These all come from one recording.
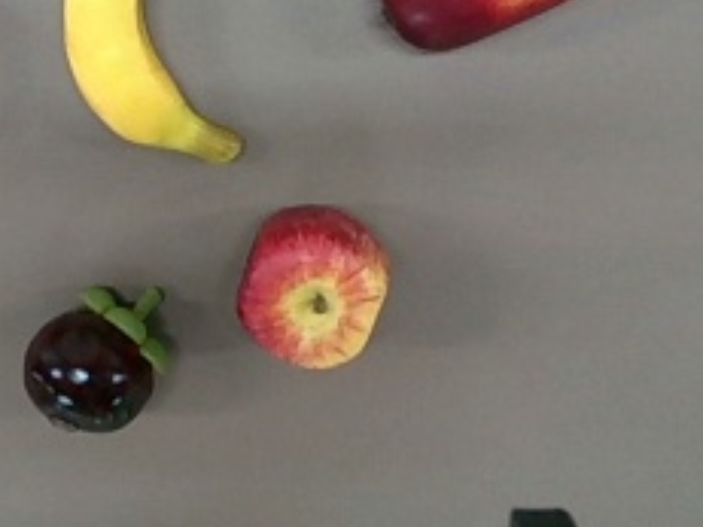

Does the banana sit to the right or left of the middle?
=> left
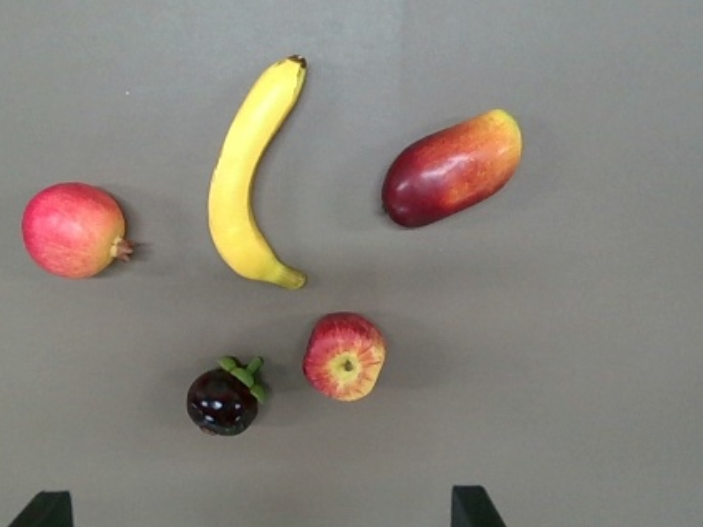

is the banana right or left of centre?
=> left
